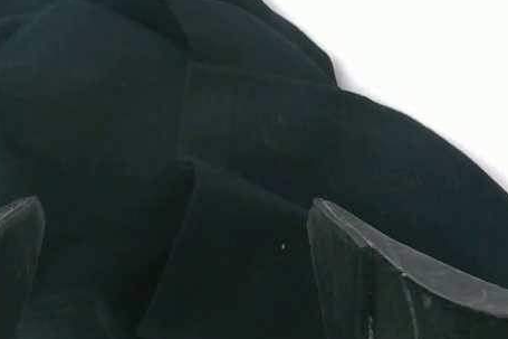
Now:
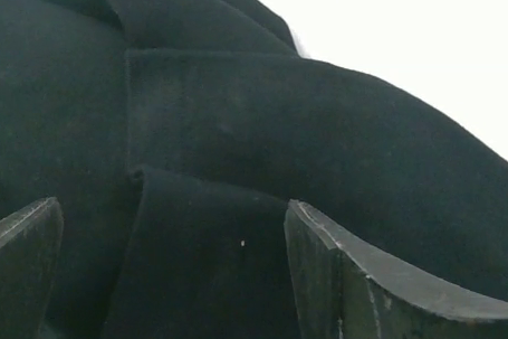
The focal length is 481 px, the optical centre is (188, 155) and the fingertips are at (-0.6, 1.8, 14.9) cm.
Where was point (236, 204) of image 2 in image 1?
[277, 208]
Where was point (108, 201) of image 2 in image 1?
[160, 199]
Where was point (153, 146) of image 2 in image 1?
[203, 150]
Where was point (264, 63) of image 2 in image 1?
[308, 89]
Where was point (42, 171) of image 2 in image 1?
[101, 162]
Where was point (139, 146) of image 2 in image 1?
[190, 148]
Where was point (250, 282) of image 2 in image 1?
[282, 284]
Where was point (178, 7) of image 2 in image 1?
[237, 32]
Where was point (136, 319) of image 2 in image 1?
[177, 304]
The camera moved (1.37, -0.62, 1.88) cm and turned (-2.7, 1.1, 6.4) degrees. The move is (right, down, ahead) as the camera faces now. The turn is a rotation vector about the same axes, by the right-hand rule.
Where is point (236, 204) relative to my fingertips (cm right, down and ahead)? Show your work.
Same point in image 1: (277, 208)
Lens distortion: small
Corrected for the turn = (277, 208) rotated by (2.7, -1.1, -6.4) degrees = (271, 175)
Shift in x = 271 - 236 = 35 px
Pixels from centre = 271 - 188 = 83 px
Depth = (focal length * move right - pixels from centre * move ahead) / shift = (481 * 1.37 - 83 * 1.88) / 35 = (658.97 - 156.04) / 35 = 502.93 / 35 = 14.4 cm
Right of the camera = (x - centre x) * depth / focal length = (236 - 188) * 14.4 / 481 = 1.4 cm
Down from the camera = (y - centre y) * depth / focal length = (204 - 155) * 14.4 / 481 = 1.5 cm
From the fingertips = (right, down, depth) - fingertips = (1.4, 1.5, 14.4) - (-0.6, 1.8, 14.9) = (2.0, -0.3, -0.5) cm
If I closed now, would that point be between the fingertips? maybe
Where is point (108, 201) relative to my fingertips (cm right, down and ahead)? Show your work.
Same point in image 1: (160, 199)
Lens distortion: small
Corrected for the turn = (160, 199) rotated by (2.7, -1.1, -6.4) degrees = (155, 180)
Shift in x = 155 - 108 = 47 px
Pixels from centre = 155 - 188 = -33 px
Depth = (focal length * move right - pixels from centre * move ahead) / shift = (481 * 1.37 - (-33) * 1.88) / 47 = (658.97 - (-62.04)) / 47 = 721.01 / 47 = 15.3 cm
Right of the camera = (x - centre x) * depth / focal length = (108 - 188) * 15.3 / 481 = -2.5 cm
Down from the camera = (y - centre y) * depth / focal length = (201 - 155) * 15.3 / 481 = 1.5 cm
From the fingertips = (right, down, depth) - fingertips = (-2.5, 1.5, 15.3) - (-0.6, 1.8, 14.9) = (-1.9, -0.3, 0.4) cm
If I closed now, would that point be between the fingertips? yes
